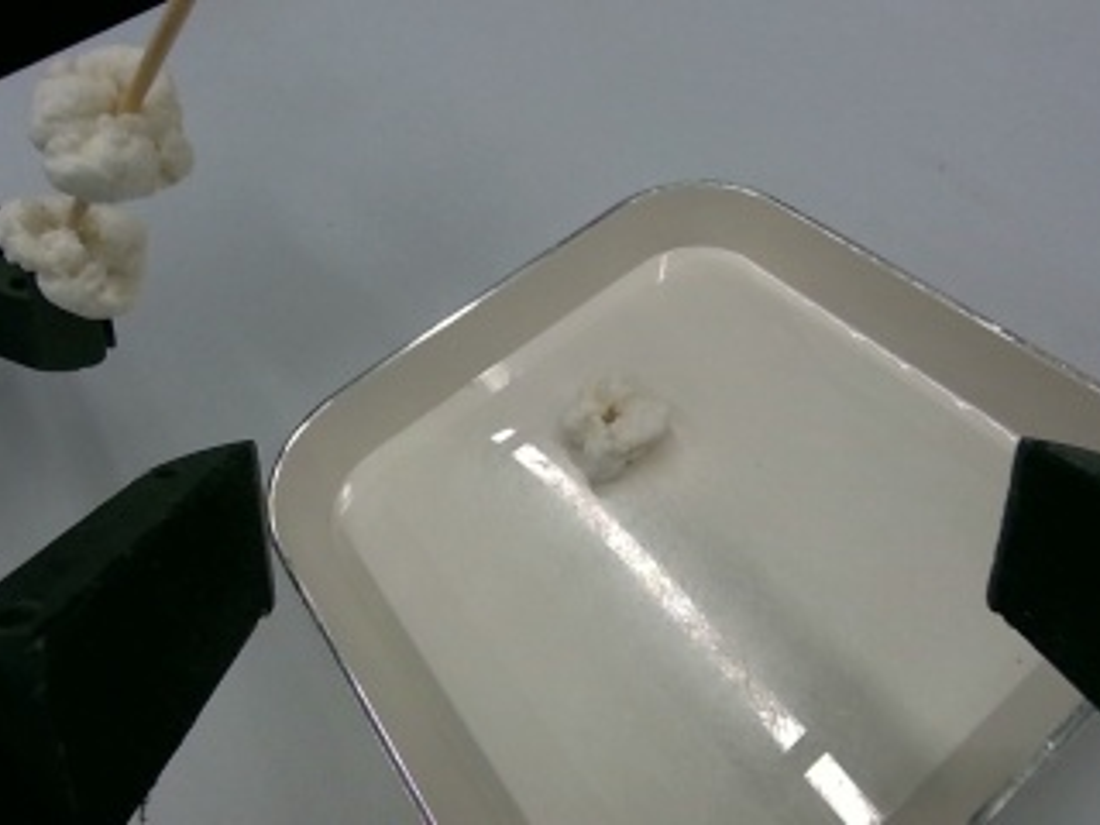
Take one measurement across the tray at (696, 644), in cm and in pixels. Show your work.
True size ≈ 15.8 cm
Opposite edges: (366, 375), (1038, 757)
Size in pixels = √((1038 - 366)² + (757 - 375)²) = 773 px
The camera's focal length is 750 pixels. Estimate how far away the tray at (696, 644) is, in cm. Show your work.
Depth = focal length · true size / size in pixels = 750 · 15.8 / 773 = 15.3 cm
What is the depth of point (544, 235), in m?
0.23
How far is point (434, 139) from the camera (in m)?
0.28
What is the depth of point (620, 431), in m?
0.17
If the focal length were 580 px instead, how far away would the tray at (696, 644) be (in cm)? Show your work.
Depth = focal length · true size / size in pixels = 580 · 15.8 / 773 = 11.9 cm
